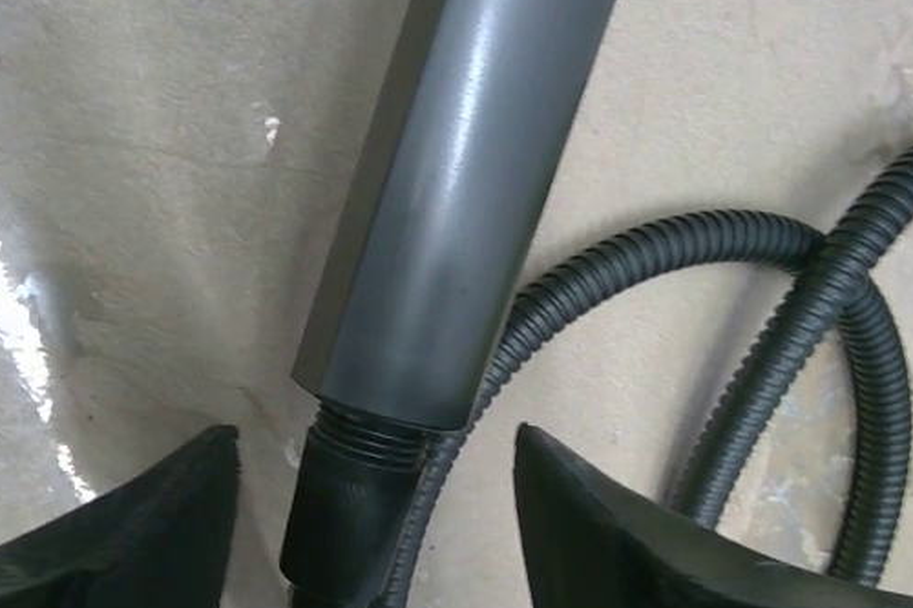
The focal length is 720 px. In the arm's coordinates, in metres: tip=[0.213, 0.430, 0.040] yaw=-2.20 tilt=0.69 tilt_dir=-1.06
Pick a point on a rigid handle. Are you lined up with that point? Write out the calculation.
Rigid handle: at (486, 125)
Going straight down, the gripper lands at: (374, 440)
Error right in the picture ≈ 0.008 m
Error up in the picture ≈ 0.062 m
Picture right, in the arm's axes = (cos(yaw), sin(yaw)) = (cos(-2.20), sin(-2.20)) = (-0.589, -0.808)
Picture up, in the arm's axes = (-sin(yaw), cos(yaw)) = (0.808, -0.589)
Move = error right * picture right + error up * picture up = 0.008 * (-0.589, -0.808) + 0.062 * (0.808, -0.589) = (0.045, -0.043) m
Goal = tip + move = (0.213, 0.430) + (0.045, -0.043) = (0.258, 0.387) m
Length of the move = sqrt(0.045^2 + (-0.043)^2) = 0.062 m
Lined up (within 0.02 m)? 0.062 >= 0.02, so no
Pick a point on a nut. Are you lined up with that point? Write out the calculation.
Nut: at (346, 524)
Going straight down, the gripper lands at: (374, 440)
Error right in the picture ≈ -0.014 m
Error up in the picture ≈ -0.003 m
Picture right, in the arm's axes = (cos(yaw), sin(yaw)) = (cos(-2.20), sin(-2.20)) = (-0.589, -0.808)
Picture up, in the arm's axes = (-sin(yaw), cos(yaw)) = (0.808, -0.589)
Move = error right * picture right + error up * picture up = -0.014 * (-0.589, -0.808) + (-0.003) * (0.808, -0.589) = (0.006, 0.013) m
Goal = tip + move = (0.213, 0.430) + (0.006, 0.013) = (0.219, 0.443) m
Length of the move = sqrt(0.006^2 + 0.013^2) = 0.014 m
Lined up (within 0.02 m)? 0.014 < 0.02, so yes
